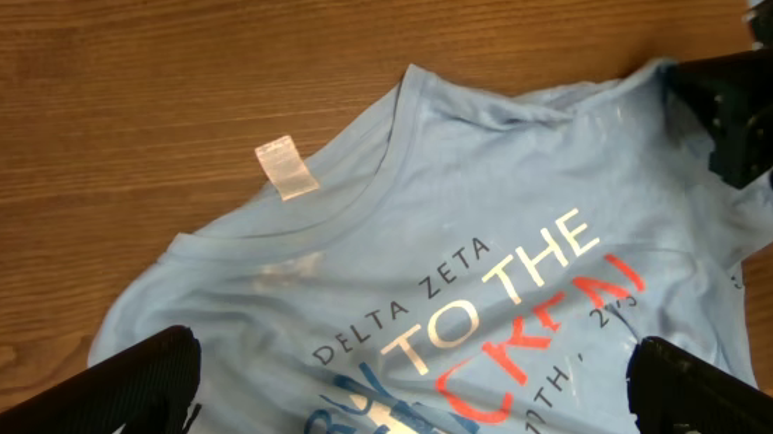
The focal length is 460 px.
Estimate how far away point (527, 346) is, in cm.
32.3
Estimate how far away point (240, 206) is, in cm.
31.3
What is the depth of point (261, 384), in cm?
29.3
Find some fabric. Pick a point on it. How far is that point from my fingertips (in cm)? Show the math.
Where the fingertips would meet: at (412, 352), depth ≈ 9.5 cm
Fabric: at (423, 304), depth ≈ 31.9 cm
Ahead = object depth - fingertip depth = 31.9 - 9.5 = 22.4 cm
Right of the fingertips ≈ 0.6 cm
Down from the fingertips ≈ 4.5 cm
Straight-line distance = sqrt(ahead^2 + right^2 + down^2) = sqrt(22.4^2 + 0.6^2 + 4.5^2) = 22.9 cm
